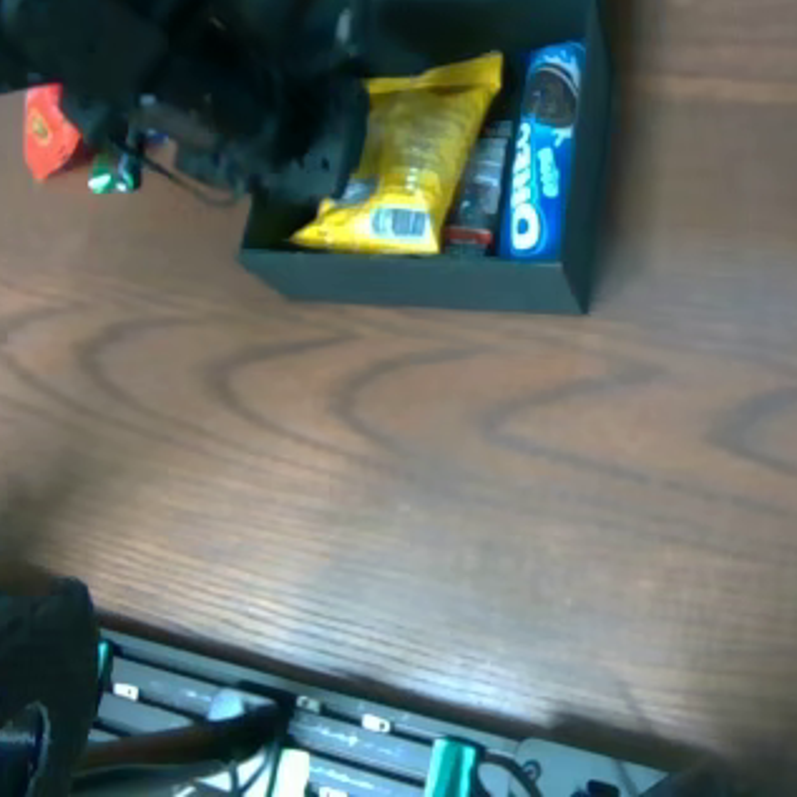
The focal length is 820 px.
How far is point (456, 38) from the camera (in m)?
0.536
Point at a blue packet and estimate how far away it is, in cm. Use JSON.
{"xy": [549, 109], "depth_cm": 49.3}
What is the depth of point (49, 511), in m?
0.549
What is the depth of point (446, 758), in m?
0.407
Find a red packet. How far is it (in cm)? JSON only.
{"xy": [46, 154], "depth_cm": 63.2}
